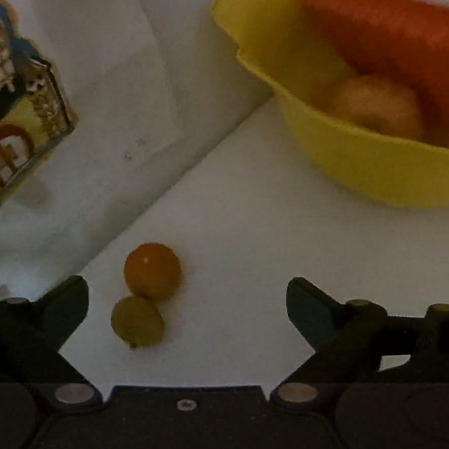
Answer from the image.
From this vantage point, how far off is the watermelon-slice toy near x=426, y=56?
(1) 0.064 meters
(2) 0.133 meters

2

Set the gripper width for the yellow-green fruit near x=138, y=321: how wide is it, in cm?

2.7 centimeters

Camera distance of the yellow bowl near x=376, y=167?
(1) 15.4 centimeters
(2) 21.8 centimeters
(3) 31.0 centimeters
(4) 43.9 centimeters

1

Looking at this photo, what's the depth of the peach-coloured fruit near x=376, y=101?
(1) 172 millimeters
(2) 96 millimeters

1

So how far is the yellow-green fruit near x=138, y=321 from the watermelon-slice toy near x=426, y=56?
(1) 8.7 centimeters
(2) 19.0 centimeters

2

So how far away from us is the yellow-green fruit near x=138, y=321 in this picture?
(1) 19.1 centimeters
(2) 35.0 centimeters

1

